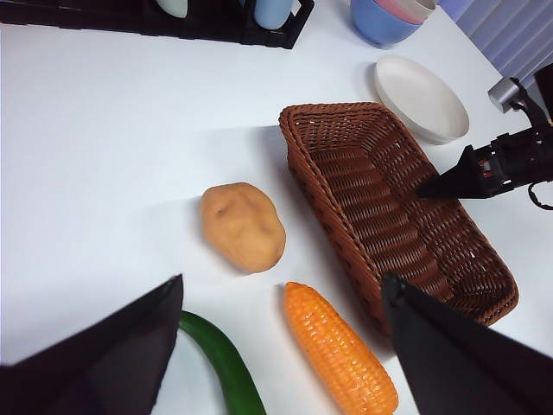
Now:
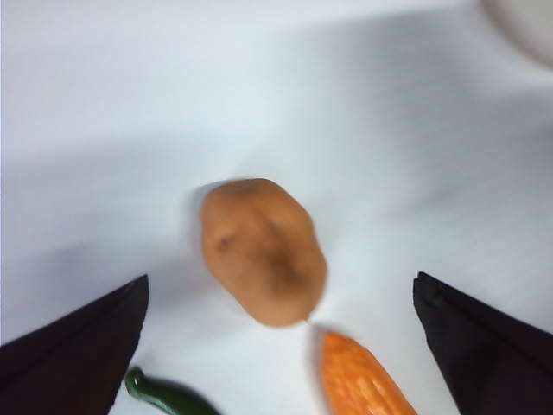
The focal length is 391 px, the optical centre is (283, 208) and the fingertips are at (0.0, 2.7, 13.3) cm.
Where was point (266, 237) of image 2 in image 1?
[248, 206]
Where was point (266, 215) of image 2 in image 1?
[247, 195]
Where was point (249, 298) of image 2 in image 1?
[238, 244]
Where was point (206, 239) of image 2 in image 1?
[208, 213]
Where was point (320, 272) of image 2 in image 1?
[281, 232]
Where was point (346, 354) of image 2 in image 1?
[302, 289]
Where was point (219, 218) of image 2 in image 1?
[217, 197]
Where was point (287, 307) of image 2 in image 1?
[262, 248]
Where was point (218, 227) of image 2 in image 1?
[216, 203]
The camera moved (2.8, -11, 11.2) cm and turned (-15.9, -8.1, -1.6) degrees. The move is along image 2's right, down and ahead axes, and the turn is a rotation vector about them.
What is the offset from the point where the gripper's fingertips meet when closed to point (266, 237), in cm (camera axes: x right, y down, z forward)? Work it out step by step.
In image 1: (248, 206)
Lens distortion: small
Corrected for the turn = (248, 206) rotated by (15.9, 8.1, 1.6) degrees = (305, 94)
Shift in y = 94 − 237 = -143 px
Pixels from centre = 94 − 208 = -114 px
Depth = (focal length × move down − pixels from centre × move ahead) / shift = (391 × (-11) − (-114) × 11.2) / (-143) = (-4301 − (-1276.8)) / (-143) = -3024.2 / (-143) = 21.1 cm
Right of the camera = (x − centre x) × depth / focal length = (266 − 283) × 21.1 / 391 = -0.9 cm
Down from the camera = (y − centre y) × depth / focal length = (237 − 208) × 21.1 / 391 = 1.6 cm
Offset = (right, down, depth) − fingertips = (-0.9, 1.6, 21.1) − (0.0, 2.7, 13.3) = (-0.9, -1.1, 7.8) cm
Would closing now pinch that exact spot? no
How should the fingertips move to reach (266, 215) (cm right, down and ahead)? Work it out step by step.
In image 1: (247, 195)
Lens distortion: small
Corrected for the turn = (247, 195) rotated by (15.9, 8.1, 1.6) degrees = (304, 82)
Shift in y = 82 − 215 = -133 px
Pixels from centre = 82 − 208 = -126 px
Depth = (focal length × move down − pixels from centre × move ahead) / shift = (391 × (-11) − (-126) × 11.2) / (-133) = (-4301 − (-1411.2)) / (-133) = -2889.8 / (-133) = 21.7 cm
Right of the camera = (x − centre x) × depth / focal length = (266 − 283) × 21.7 / 391 = -0.9 cm
Down from the camera = (y − centre y) × depth / focal length = (215 − 208) × 21.7 / 391 = 0.4 cm
Offset = (right, down, depth) − fingertips = (-0.9, 0.4, 21.7) − (0.0, 2.7, 13.3) = (-0.9, -2.3, 8.4) cm
Would closing now pinch that exact spot? no
